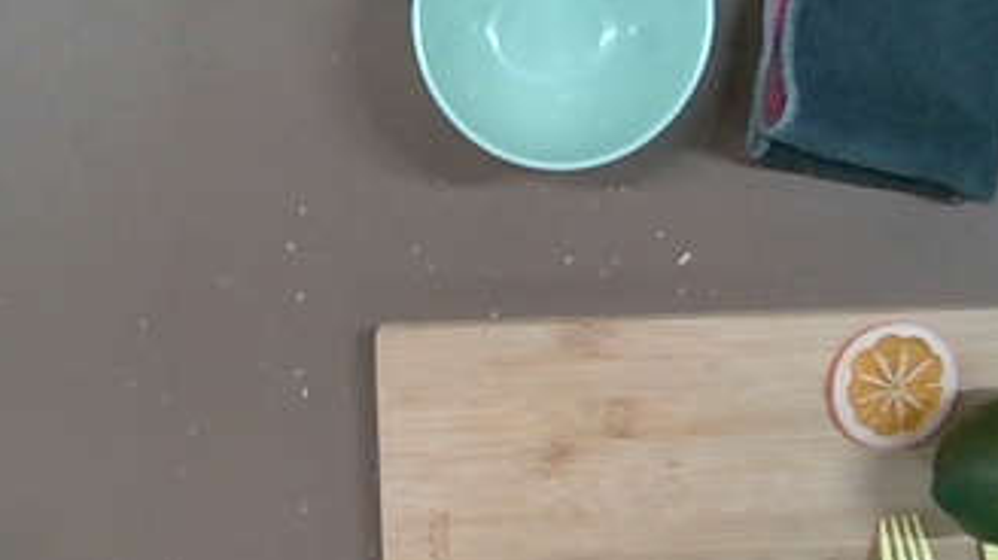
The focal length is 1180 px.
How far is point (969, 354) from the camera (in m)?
0.527
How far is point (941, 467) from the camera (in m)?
0.504
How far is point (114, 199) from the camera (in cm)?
53.5
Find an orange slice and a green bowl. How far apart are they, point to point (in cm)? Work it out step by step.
Orange slice: pixel (889, 391), depth ≈ 52.7 cm
Green bowl: pixel (567, 10), depth ≈ 50.1 cm
Offset across the image ≈ 22.1 cm
Depth offset = 52.7 - 50.1 = 2.6 cm
Distance = √(offset across the image² + depth offset²) = √(22.1² + 2.6²) = 22.3 cm
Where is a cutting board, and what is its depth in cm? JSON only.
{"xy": [628, 503], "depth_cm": 54.2}
